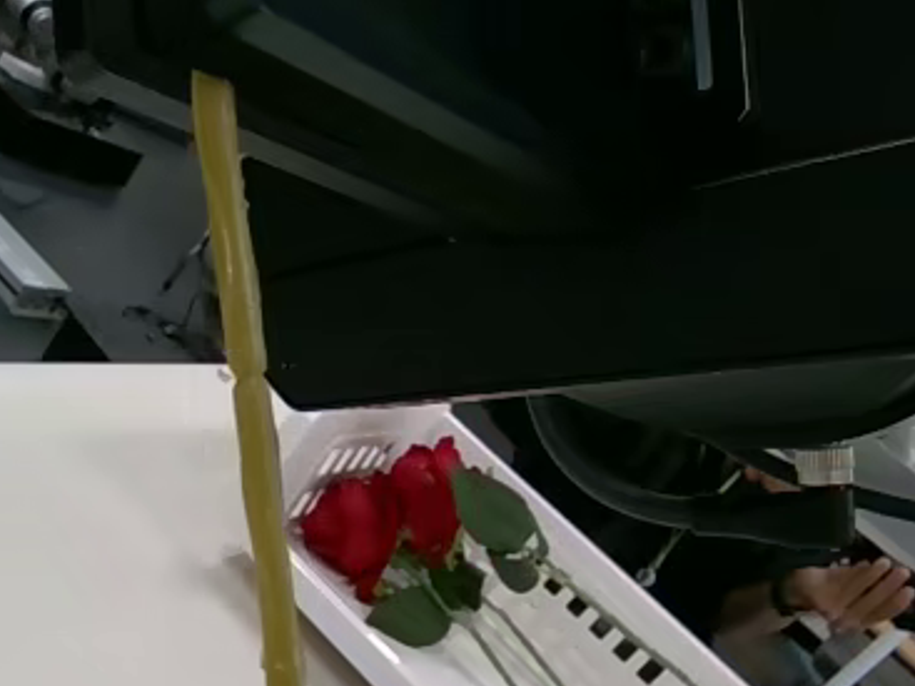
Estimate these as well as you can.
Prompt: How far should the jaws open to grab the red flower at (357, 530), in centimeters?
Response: 6.7

